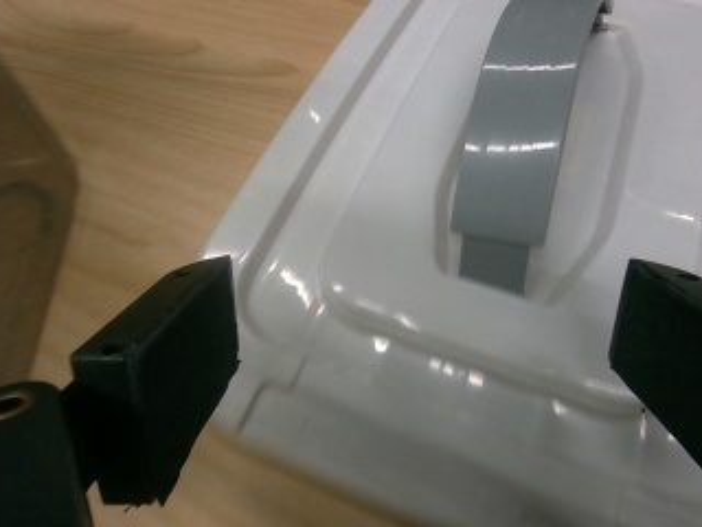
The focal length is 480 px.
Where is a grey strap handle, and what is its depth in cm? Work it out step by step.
Location: (523, 95)
Edges: (469, 120), (560, 146)
Size in pixels = sqrt((560 - 469)^2 + (146 - 120)^2) = 95 px
Physical size ≈ 2.3 cm
Depth = focal length * physical size / size in pixels = 480 * 2.3 / 95 = 11.6 cm
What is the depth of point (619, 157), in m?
0.161
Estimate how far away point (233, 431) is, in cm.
12.4
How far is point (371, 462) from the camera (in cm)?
11.9
